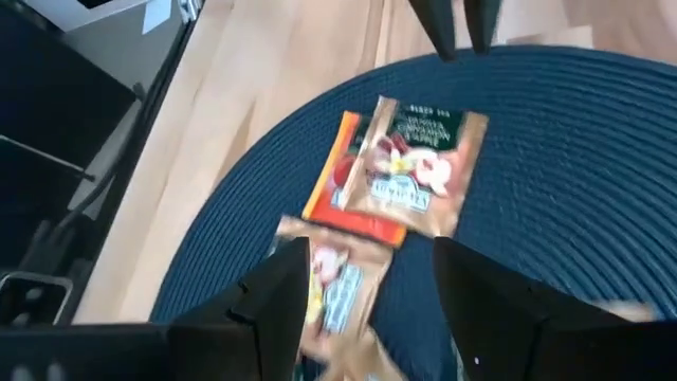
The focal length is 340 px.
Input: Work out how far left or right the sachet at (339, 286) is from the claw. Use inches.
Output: 0.5 to the left
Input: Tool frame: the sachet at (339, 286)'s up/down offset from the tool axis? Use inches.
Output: 2.2 down
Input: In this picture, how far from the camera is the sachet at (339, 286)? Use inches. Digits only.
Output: 7.2
